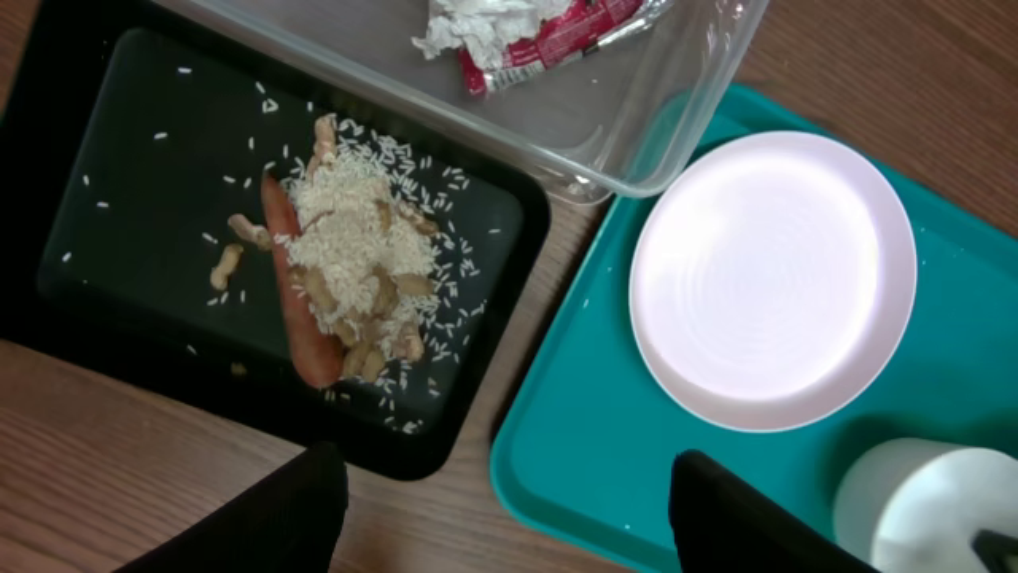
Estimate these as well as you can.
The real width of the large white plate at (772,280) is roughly 18.4 cm.
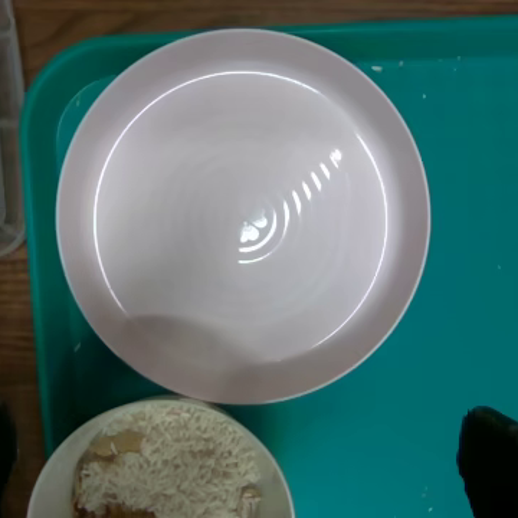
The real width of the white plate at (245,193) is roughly 18.6 cm.
